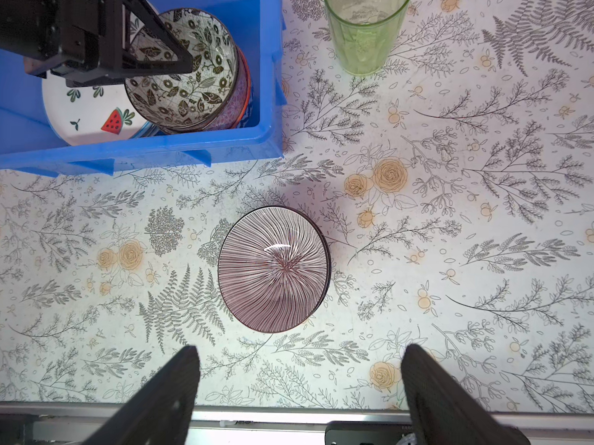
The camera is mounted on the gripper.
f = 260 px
the ribbed bowl at (273, 269) side relative to gripper (left/right): left
axial distance tip to the ribbed bowl at (273, 269) (m): 0.18
offset from gripper axis to the blue plastic bin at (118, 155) (m; positive means left and up): 0.19, 0.02
Up/down to aim the gripper at the green tumbler (camera frame): up
side offset from the fingertips to the black-and-white patterned bowl at (193, 84) (m; use signs: + is left): 0.12
